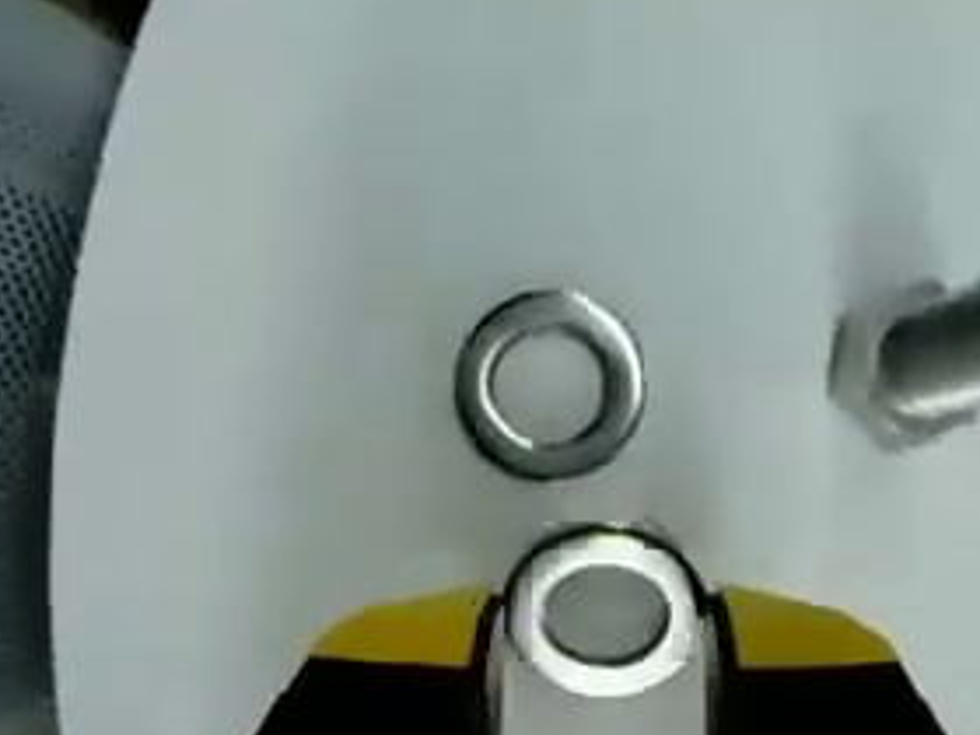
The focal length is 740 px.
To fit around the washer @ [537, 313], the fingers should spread 3.6 cm.
